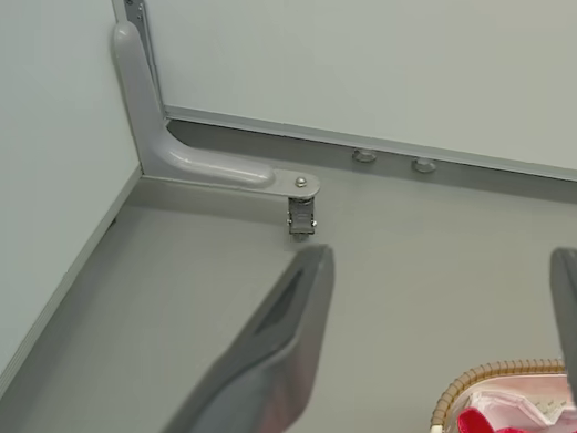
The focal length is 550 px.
How far off is the spot at pixel 550,237 from the spot at pixel 476,147? In mm, please. A rough figure will do. Don't use digits.

One hundred seventy-one millimetres

The spot at pixel 476,147 further away than the spot at pixel 536,406? (Y/N)

Y

What is the Euclidean distance between the spot at pixel 537,131 and the spot at pixel 519,120? In mm, please. A rough figure will do. Don't use digits.

Thirty-two millimetres

closer one? the spot at pixel 487,28 / the spot at pixel 550,237

The spot at pixel 487,28

